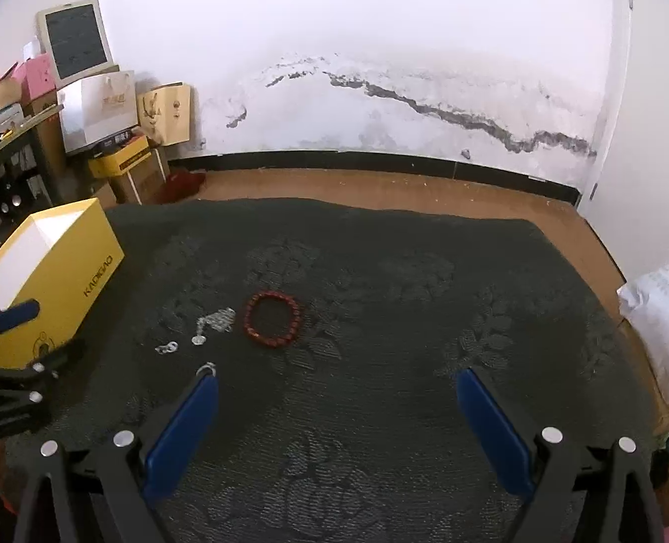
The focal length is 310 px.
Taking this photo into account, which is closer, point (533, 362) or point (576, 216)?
point (533, 362)

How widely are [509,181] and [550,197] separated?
0.995 feet

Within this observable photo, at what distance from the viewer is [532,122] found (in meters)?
1.19

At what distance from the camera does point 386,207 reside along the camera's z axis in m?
1.29

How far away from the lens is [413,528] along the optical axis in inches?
6.01

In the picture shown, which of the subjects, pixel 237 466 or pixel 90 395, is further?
pixel 90 395

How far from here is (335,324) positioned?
0.965ft

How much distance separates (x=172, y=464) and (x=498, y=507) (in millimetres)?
230

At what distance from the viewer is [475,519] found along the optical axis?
150 millimetres

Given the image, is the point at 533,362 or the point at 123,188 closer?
the point at 533,362

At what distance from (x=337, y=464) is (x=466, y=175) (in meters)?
1.60

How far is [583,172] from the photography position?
125.8 centimetres

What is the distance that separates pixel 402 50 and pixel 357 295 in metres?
1.35

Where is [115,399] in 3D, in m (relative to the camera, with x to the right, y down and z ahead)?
(-0.220, 0.123, 0.226)

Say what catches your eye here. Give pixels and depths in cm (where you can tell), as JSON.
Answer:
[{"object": "bracelet", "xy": [272, 319]}, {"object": "mat", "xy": [388, 411], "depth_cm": 22.6}]

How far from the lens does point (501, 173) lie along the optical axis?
141.5cm

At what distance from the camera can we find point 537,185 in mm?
1397

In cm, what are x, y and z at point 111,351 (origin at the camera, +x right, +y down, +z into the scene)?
(-25.2, 8.5, 26.7)
